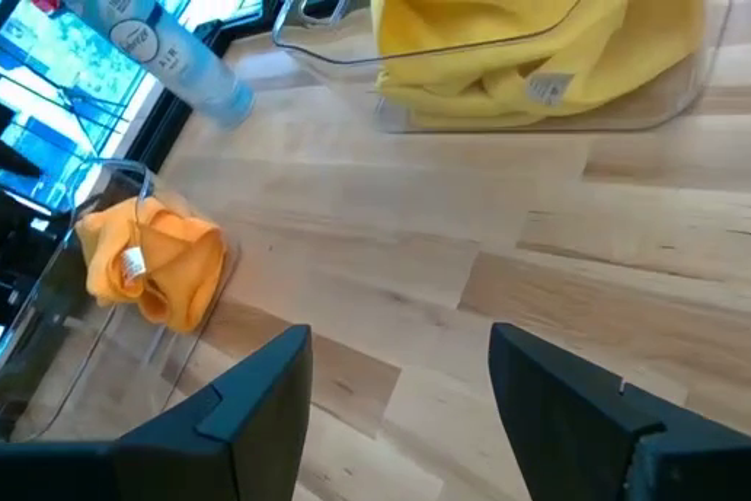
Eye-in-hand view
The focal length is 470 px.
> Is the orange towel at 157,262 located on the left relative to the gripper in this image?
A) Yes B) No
A)
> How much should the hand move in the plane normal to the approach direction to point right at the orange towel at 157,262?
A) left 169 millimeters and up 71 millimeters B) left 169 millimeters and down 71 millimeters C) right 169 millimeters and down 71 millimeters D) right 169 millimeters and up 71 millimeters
B)
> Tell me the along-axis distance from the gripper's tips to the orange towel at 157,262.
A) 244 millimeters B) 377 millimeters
A)
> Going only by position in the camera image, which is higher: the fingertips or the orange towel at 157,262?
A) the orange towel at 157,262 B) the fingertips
A)
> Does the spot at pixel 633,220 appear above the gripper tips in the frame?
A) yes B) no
A)
